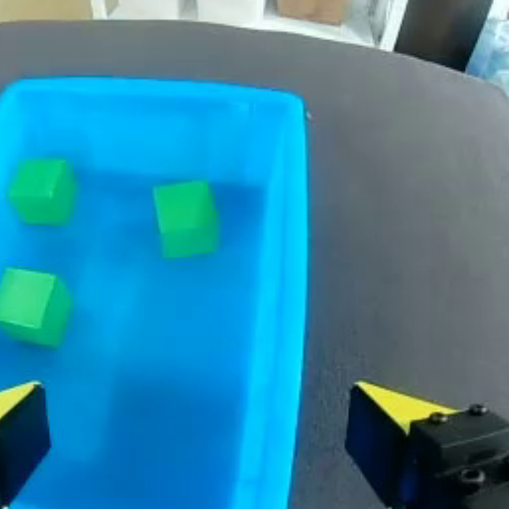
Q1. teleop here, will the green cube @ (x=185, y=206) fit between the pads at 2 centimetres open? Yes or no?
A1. No.

